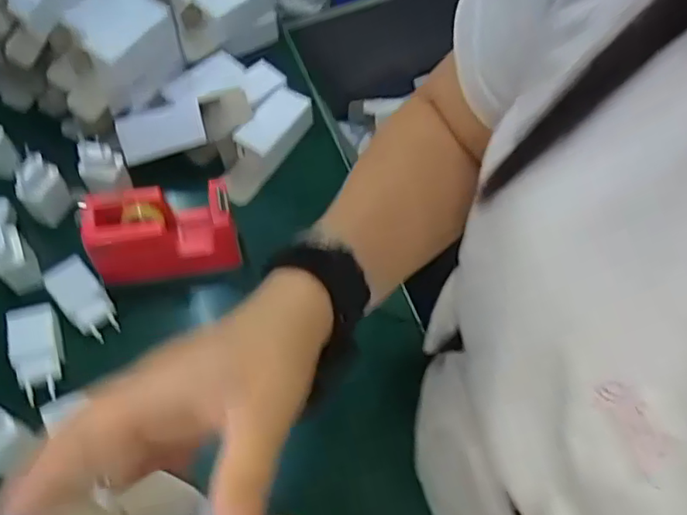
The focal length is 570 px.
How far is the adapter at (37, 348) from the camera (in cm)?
50.3
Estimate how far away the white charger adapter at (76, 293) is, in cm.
52.0
